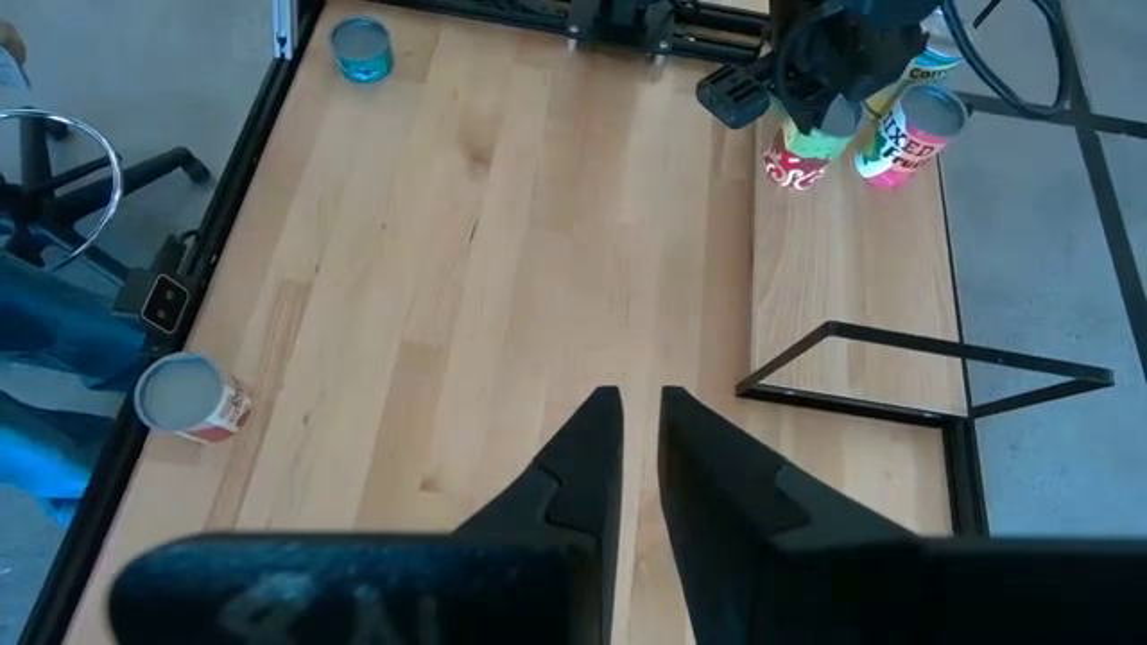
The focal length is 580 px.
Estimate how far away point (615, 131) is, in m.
0.658
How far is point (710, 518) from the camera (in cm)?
7.5
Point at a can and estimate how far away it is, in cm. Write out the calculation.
Position in the image: (925, 119)
Edge pixels: (887, 115), (930, 158)
Size in pixels = sqrt((930 - 887)^2 + (158 - 115)^2) = 61 px
Physical size ≈ 5.8 cm
Depth = focal length * physical size / size in pixels = 580 * 5.8 / 61 = 55.1 cm
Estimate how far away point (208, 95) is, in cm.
161.1
